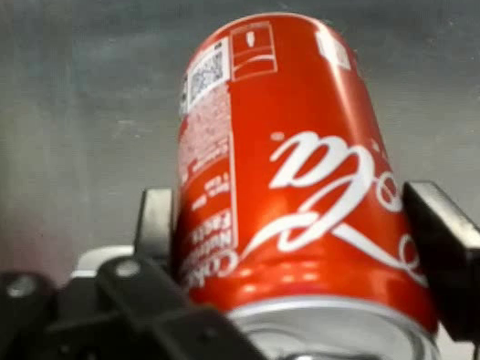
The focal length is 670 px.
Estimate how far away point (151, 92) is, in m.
0.33
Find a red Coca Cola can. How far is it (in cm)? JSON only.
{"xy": [295, 246], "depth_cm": 12.5}
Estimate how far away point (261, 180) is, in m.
0.14
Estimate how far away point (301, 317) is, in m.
0.12
